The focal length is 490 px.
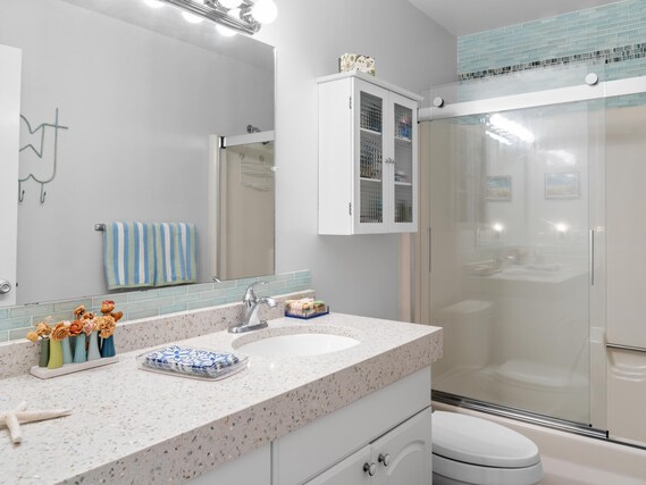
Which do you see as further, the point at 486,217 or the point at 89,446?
the point at 486,217

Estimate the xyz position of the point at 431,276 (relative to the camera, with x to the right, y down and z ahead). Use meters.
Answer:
(0.63, 0.20, 2.85)

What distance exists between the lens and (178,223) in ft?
5.13

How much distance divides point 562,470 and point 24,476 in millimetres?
2365

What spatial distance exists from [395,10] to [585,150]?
1.29 meters

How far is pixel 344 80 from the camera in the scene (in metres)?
2.07

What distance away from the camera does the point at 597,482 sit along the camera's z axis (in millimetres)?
2229

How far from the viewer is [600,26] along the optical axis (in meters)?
3.05

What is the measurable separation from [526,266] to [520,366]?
535 millimetres

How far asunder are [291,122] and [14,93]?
3.45 ft

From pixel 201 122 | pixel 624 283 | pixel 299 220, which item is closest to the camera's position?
pixel 201 122

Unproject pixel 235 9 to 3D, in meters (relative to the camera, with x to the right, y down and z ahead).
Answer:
(-0.32, -0.84, 1.76)

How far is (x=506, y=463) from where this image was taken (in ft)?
5.82

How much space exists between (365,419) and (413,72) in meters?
2.27

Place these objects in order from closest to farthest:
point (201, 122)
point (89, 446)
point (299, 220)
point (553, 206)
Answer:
point (89, 446)
point (201, 122)
point (299, 220)
point (553, 206)

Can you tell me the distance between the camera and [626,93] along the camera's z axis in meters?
2.33

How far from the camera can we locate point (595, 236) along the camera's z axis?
2.38 metres

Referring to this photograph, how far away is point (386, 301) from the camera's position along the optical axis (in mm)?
2727

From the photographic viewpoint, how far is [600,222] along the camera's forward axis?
2369 mm

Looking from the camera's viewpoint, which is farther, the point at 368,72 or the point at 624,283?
the point at 624,283

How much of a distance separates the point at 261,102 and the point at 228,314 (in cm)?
81

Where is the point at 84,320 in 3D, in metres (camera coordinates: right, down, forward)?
(-0.59, 0.19, 1.20)
